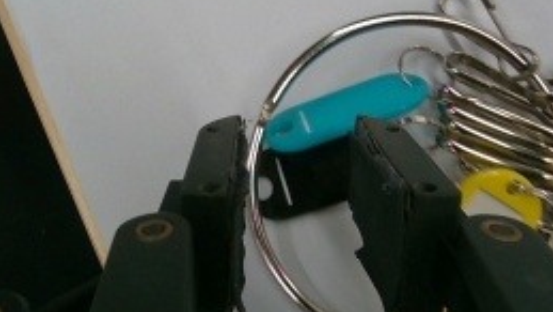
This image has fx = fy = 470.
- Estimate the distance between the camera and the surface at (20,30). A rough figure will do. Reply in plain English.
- Somewhere near 16 centimetres.
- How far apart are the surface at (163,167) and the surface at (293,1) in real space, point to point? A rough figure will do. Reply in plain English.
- Roughly 7 centimetres.
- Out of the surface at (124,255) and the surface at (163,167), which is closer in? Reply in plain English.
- The surface at (124,255) is closer.
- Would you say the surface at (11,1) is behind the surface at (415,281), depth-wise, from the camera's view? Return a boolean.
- true
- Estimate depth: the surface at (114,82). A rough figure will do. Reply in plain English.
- 16 centimetres.
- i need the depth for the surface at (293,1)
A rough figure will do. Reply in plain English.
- 15 centimetres from the camera.
